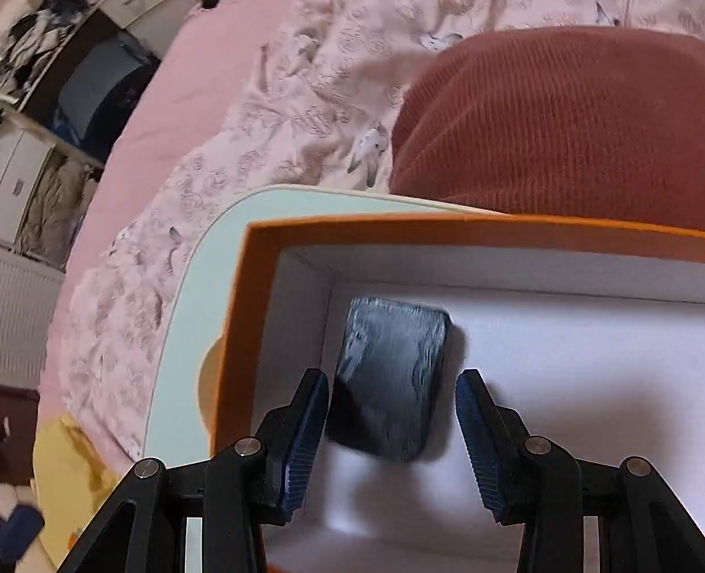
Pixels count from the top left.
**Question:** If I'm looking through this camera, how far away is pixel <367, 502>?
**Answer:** 137 millimetres

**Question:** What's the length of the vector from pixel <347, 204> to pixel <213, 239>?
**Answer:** 94 millimetres

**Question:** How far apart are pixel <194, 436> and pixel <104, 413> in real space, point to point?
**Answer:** 442 millimetres

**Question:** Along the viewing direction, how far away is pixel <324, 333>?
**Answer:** 163 millimetres

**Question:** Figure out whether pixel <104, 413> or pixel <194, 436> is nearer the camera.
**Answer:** pixel <194, 436>

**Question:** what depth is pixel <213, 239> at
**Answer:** 214 millimetres

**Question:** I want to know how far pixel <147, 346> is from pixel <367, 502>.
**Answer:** 410 millimetres

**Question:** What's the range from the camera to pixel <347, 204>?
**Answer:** 181 millimetres

